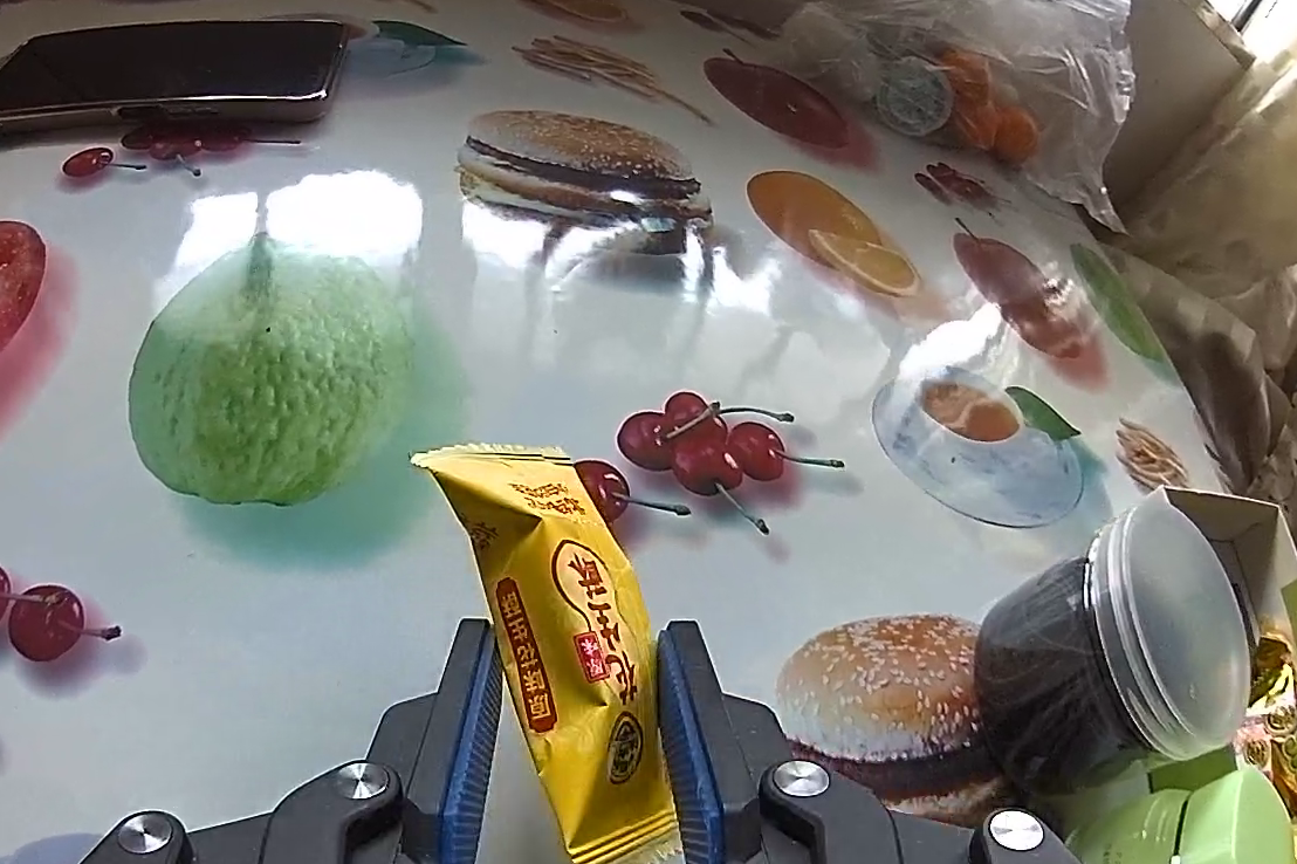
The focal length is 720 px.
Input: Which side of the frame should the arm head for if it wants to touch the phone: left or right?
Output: left
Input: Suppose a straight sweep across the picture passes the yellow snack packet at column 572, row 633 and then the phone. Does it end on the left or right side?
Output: left
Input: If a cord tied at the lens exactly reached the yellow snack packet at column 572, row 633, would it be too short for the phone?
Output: yes
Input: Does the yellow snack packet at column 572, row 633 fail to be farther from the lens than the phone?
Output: yes
